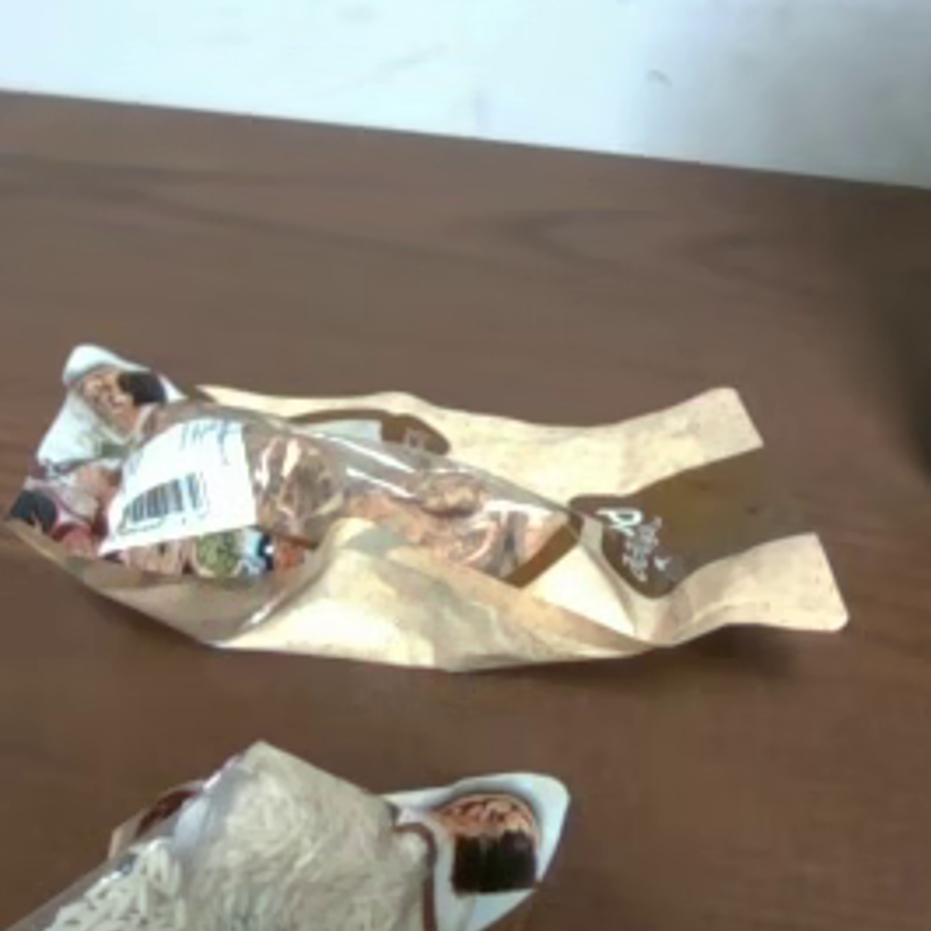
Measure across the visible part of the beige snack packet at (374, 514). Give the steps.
Real size ≈ 20.3 cm
Edges: (24, 491), (817, 544)
Size in pixels = sqrt((817 - 24)^2 + (544 - 491)^2) = 795 px
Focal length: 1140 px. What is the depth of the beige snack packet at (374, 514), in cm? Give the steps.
Distance from the camera = focal length * real size / size in pixels = 1140 * 20.3 / 795 = 29.1 cm
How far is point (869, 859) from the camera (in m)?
0.275
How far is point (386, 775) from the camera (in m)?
0.284
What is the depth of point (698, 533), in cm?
34.5
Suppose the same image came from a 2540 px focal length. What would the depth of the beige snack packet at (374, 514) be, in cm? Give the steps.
Distance from the camera = focal length * real size / size in pixels = 2540 * 20.3 / 795 = 64.9 cm
